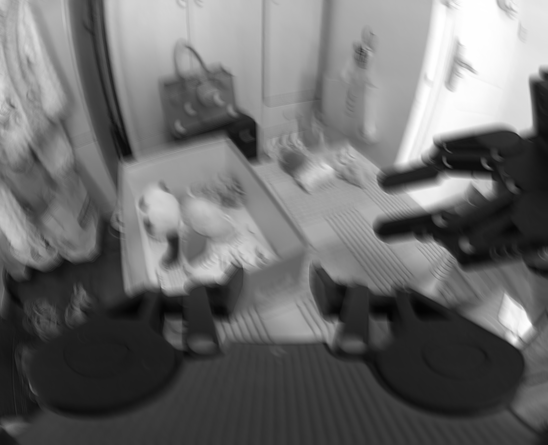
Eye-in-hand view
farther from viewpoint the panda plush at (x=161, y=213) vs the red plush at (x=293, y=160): red plush
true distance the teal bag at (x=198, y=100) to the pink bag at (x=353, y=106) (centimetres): 66.6
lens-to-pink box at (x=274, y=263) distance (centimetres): 26.9
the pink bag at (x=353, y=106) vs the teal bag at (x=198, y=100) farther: pink bag
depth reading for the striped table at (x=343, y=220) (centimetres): 46.6
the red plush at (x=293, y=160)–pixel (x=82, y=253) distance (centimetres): 99.9
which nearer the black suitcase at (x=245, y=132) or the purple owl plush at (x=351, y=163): purple owl plush
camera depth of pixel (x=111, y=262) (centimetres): 109.0
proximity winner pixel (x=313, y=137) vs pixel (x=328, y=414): pixel (x=328, y=414)
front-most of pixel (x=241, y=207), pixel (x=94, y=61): pixel (x=241, y=207)
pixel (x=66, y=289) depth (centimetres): 92.9
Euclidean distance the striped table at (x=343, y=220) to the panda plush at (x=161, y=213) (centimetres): 31.9
